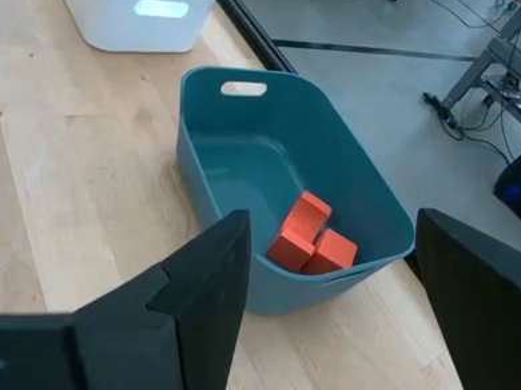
In this wrist-cam shot, is the teal tray @ (218, 163) on the left or the right side of the fingers?

Left

